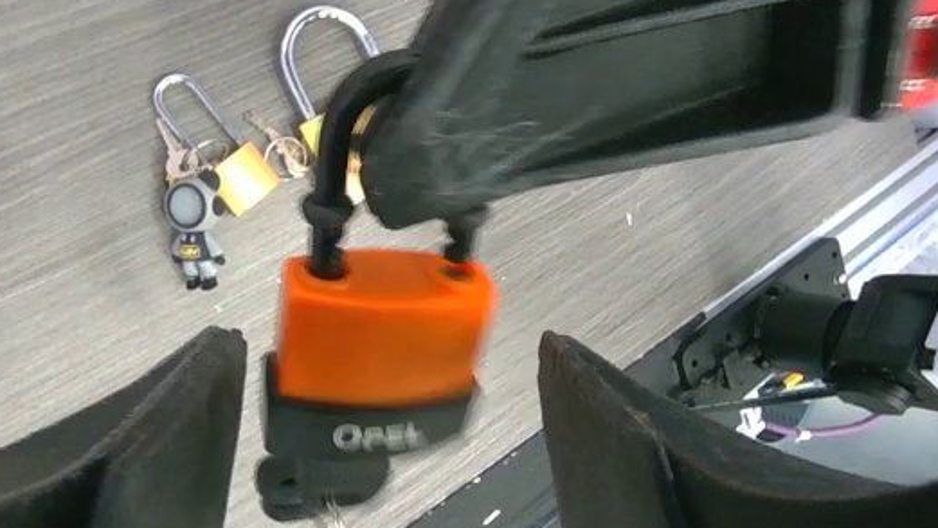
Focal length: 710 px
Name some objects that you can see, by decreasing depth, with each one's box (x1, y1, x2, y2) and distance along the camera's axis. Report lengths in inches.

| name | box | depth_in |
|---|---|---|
| small metal key | [243, 112, 311, 178] | 14.6 |
| brass padlock | [279, 5, 380, 204] | 14.3 |
| brass padlock | [153, 72, 279, 216] | 13.8 |
| small metal key | [155, 117, 198, 184] | 13.3 |
| astronaut figurine keychain | [153, 74, 227, 290] | 13.2 |

